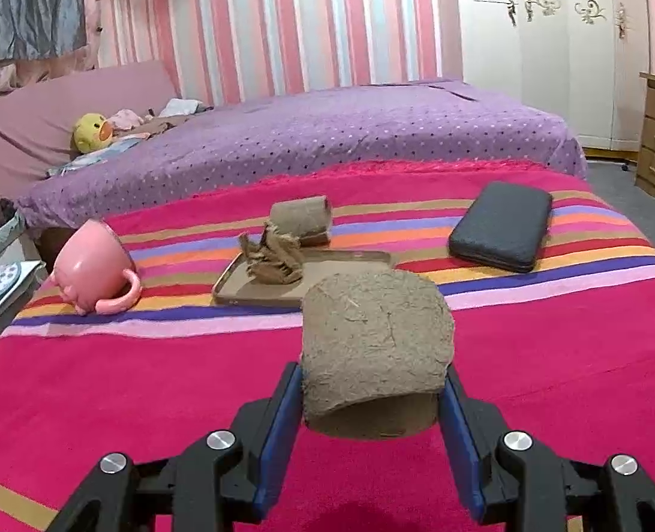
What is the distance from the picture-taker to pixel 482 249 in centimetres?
28.8

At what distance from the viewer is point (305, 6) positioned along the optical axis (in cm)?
235.9

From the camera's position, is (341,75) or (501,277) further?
(341,75)

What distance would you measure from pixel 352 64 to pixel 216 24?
1.177 meters

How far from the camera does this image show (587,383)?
6.69 inches

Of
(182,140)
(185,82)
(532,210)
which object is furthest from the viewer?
(185,82)

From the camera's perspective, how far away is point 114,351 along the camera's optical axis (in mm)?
262

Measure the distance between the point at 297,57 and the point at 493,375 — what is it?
2.956 m

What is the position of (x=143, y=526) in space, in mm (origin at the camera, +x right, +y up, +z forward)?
(-42, -55, 58)

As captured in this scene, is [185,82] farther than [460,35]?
Yes

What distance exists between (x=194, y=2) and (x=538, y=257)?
3246mm

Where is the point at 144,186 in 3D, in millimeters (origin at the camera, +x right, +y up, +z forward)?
(-591, 254, 1069)

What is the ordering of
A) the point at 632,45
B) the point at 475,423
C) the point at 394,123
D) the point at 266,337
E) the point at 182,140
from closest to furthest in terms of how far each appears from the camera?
the point at 475,423
the point at 266,337
the point at 394,123
the point at 182,140
the point at 632,45

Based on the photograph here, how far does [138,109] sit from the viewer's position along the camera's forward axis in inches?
86.61

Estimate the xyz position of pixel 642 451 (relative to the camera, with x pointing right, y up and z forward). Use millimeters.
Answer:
(162, -98, 122)

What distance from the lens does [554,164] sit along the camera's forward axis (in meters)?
0.913

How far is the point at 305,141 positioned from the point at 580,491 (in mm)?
1042

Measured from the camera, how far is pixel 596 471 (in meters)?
0.058

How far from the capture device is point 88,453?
17.7cm

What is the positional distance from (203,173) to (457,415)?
108.1cm

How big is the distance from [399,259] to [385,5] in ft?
9.307

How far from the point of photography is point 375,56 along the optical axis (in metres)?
2.540

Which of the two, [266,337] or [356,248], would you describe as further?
[356,248]
